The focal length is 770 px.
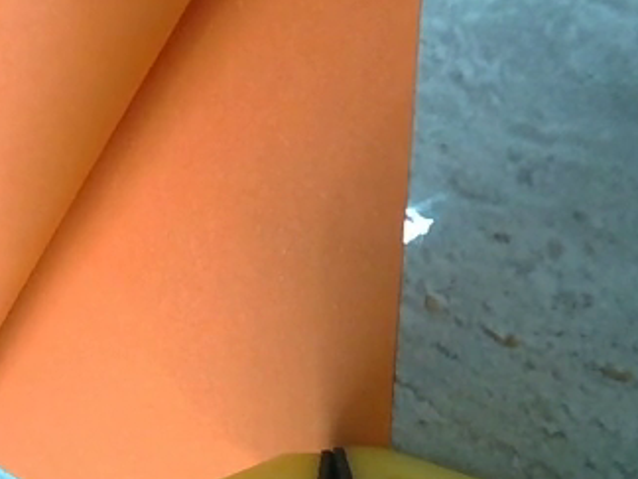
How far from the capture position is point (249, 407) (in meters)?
0.100

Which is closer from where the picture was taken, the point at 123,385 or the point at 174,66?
the point at 174,66

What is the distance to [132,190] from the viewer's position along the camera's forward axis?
0.312 feet

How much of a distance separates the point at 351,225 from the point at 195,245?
0.022 m

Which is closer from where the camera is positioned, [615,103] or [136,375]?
[615,103]

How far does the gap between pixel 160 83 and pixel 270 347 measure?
0.034 meters

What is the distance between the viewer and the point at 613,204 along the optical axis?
0.214ft

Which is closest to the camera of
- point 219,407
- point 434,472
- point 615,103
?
point 615,103

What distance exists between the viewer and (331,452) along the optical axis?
89mm

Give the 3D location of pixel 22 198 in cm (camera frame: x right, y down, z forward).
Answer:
(-3.6, -0.5, 9.3)

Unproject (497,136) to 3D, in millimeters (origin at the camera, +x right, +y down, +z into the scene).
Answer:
(16, -9, 69)

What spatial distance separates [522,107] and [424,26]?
11 millimetres

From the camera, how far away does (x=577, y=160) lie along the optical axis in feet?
0.214

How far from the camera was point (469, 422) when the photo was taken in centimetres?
8.2

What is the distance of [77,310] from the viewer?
11.1 centimetres

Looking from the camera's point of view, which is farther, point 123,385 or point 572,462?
point 123,385

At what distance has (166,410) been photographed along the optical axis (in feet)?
0.360

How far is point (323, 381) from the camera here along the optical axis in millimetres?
91

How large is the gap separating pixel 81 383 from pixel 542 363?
0.238 ft

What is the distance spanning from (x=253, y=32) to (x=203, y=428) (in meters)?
0.056

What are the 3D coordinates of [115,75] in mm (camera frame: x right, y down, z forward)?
(-22, -18, 82)

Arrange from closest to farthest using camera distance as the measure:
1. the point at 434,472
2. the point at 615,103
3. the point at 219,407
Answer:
the point at 615,103 < the point at 434,472 < the point at 219,407

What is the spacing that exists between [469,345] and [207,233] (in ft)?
0.109
